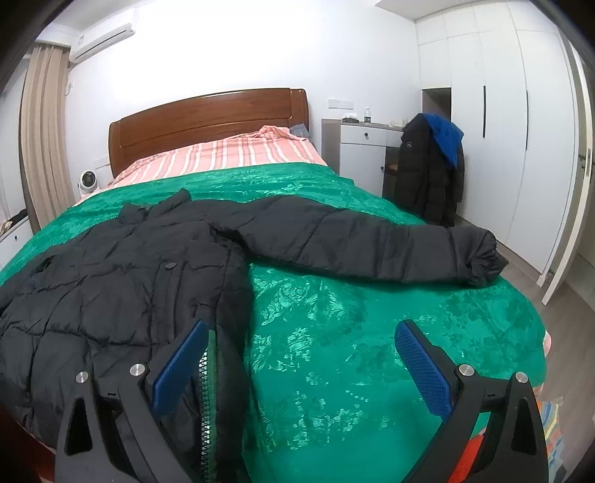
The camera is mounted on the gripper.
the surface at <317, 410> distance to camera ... 14.7 centimetres
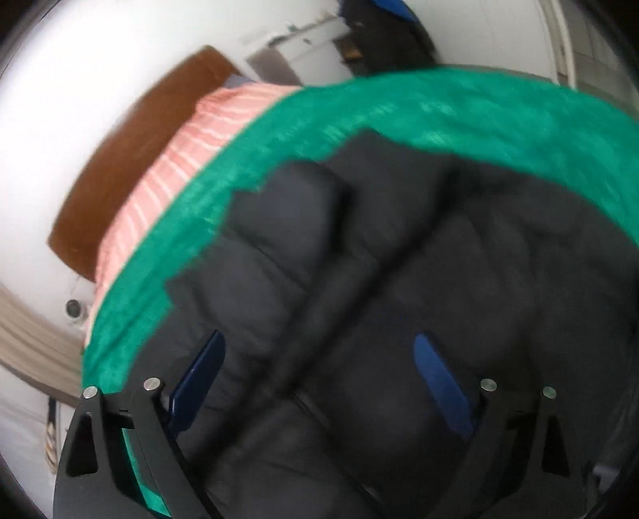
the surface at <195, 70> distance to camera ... 111.3 centimetres
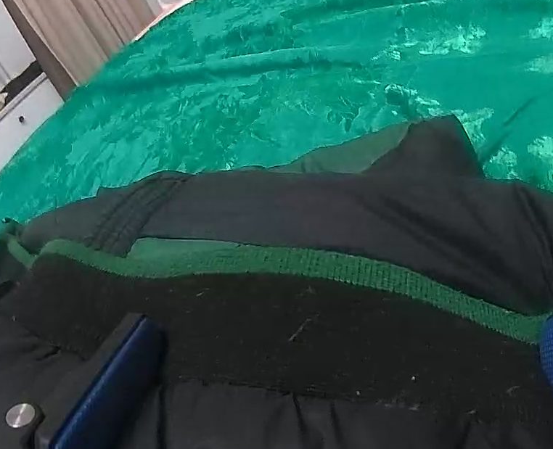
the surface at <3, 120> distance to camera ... 180.8 centimetres
